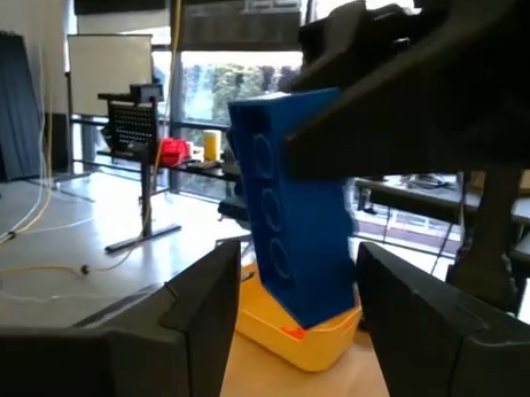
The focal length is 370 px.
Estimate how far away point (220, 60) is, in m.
3.371
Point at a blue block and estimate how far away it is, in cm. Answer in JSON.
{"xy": [297, 211], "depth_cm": 9.8}
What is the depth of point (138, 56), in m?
3.074
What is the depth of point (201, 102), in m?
3.505
